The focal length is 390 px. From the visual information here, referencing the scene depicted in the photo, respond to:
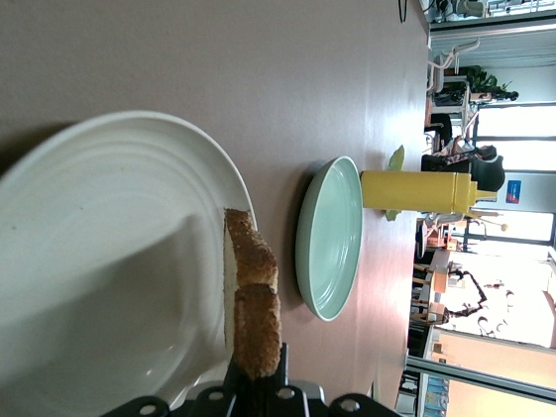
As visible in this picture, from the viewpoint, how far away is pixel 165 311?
21.7 centimetres

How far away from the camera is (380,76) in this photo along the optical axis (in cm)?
71.4

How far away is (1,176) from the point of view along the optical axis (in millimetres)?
150

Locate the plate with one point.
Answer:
(84, 275)

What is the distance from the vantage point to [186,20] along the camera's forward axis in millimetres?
239

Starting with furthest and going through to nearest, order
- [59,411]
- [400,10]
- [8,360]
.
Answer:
[400,10], [59,411], [8,360]

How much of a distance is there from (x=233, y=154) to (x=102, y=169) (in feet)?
0.42

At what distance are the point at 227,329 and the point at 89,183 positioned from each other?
0.09m

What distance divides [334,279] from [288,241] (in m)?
0.15

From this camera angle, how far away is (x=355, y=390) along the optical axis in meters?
0.72

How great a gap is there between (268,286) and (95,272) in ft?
0.28

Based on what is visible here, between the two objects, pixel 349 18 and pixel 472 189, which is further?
pixel 472 189

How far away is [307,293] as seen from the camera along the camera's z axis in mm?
406

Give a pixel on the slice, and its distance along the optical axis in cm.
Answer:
(256, 295), 14.1 cm

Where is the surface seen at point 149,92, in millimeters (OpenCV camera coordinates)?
(-71, -64, 216)

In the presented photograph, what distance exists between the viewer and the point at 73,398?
0.553 feet

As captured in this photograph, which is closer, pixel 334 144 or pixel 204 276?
pixel 204 276

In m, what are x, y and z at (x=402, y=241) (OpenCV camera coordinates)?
(0.374, 0.098, 1.136)

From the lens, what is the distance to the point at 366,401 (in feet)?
0.36
